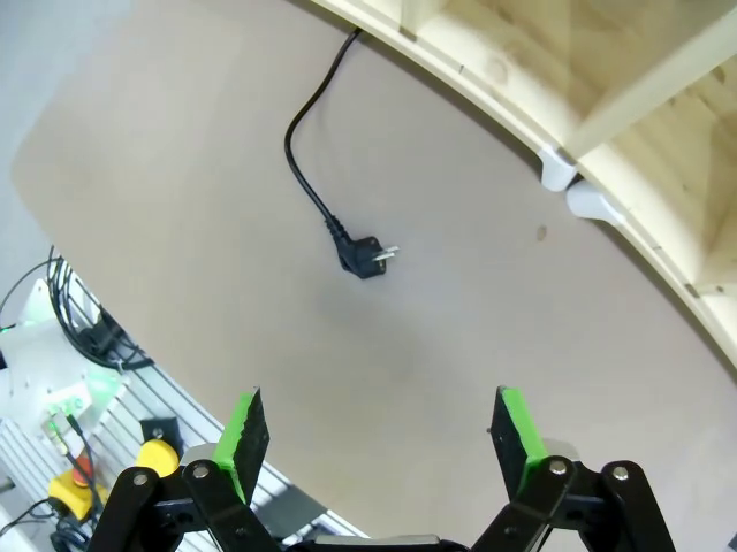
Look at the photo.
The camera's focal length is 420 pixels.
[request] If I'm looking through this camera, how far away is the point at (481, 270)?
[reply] 39.5 centimetres
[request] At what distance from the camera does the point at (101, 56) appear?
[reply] 41.3 centimetres
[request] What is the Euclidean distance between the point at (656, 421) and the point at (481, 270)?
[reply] 28.3 centimetres
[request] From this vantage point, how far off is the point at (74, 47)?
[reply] 41.5 centimetres
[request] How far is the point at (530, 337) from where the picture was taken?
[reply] 39.2 centimetres
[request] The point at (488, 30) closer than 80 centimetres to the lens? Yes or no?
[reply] yes
